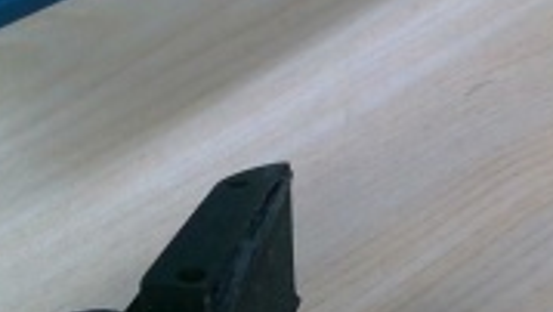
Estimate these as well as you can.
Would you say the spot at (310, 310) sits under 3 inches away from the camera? No
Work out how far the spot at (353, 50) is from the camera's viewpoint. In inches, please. About 6.1 inches
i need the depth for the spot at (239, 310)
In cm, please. About 7.8 centimeters
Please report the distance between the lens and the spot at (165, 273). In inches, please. About 3.0 inches
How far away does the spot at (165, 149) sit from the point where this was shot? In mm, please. About 145 millimeters
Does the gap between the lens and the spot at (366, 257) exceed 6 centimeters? Yes
